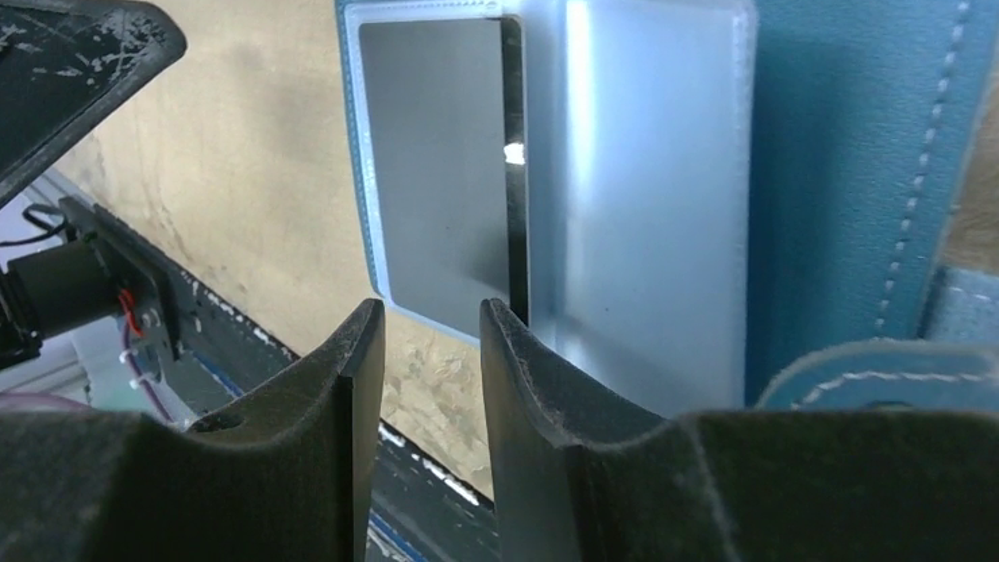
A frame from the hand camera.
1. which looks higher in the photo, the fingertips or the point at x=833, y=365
the fingertips
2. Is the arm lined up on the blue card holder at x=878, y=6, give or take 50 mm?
no
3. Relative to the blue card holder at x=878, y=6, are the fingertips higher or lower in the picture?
lower
